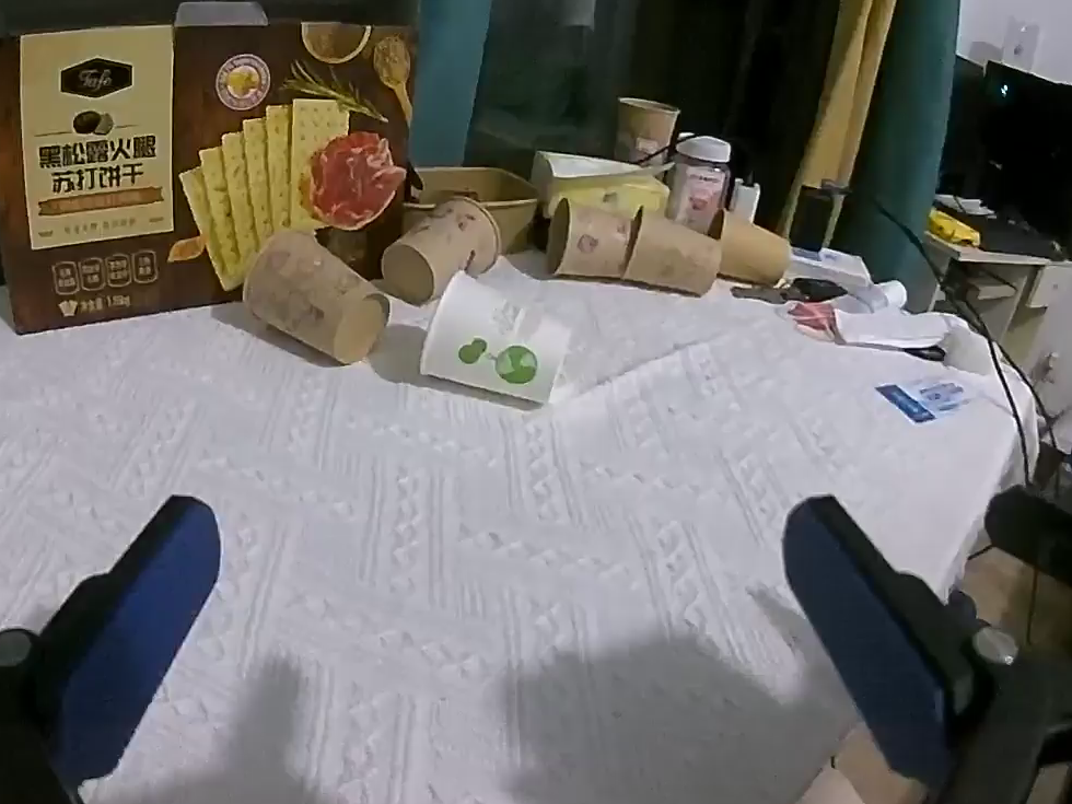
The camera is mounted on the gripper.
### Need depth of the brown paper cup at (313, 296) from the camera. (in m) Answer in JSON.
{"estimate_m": 0.429}

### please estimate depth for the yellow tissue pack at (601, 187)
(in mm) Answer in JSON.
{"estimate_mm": 653}

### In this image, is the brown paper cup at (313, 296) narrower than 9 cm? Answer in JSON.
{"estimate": true}

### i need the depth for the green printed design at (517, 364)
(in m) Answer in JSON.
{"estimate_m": 0.409}

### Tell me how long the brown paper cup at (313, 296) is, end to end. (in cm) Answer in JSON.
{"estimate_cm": 10.1}

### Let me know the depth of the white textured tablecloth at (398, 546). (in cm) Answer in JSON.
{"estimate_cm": 30.8}

